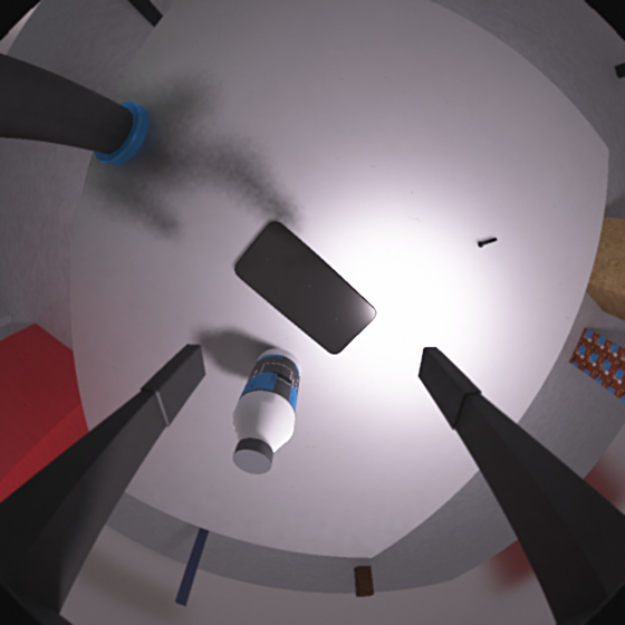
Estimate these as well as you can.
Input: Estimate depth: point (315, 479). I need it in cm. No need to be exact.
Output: That's 37cm.
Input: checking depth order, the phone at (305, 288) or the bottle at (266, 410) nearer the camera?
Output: Should be the bottle.
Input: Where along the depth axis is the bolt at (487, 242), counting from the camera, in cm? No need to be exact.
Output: Looks like 25cm.
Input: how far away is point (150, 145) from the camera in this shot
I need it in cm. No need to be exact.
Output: It's roughly 23cm from the lens.
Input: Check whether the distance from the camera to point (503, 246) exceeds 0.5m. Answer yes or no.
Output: no
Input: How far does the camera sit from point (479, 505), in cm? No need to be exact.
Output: Roughly 140cm from the viewpoint.
